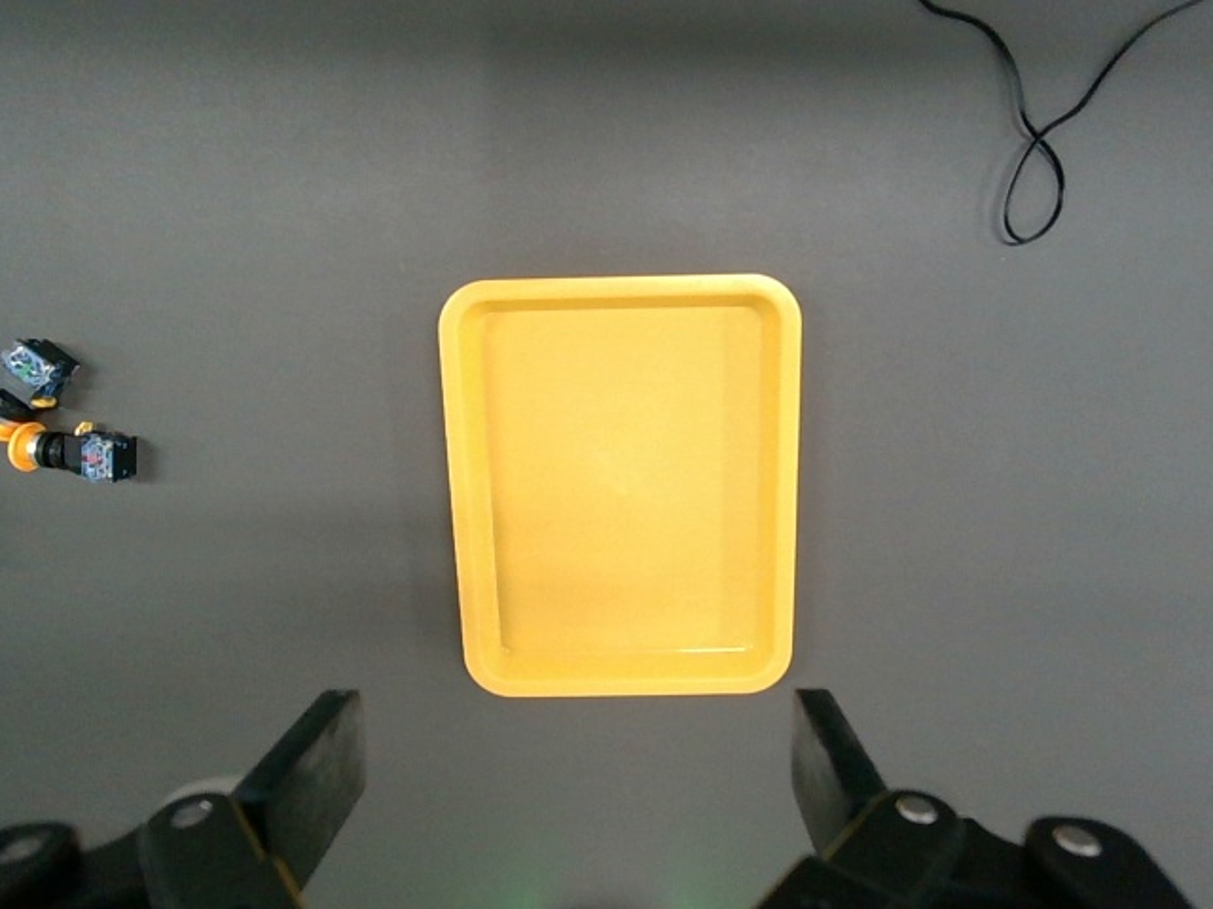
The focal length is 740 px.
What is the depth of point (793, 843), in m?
0.659
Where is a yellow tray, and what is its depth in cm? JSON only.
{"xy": [626, 408], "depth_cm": 57.5}
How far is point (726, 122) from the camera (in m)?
0.529
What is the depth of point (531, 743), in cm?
64.4
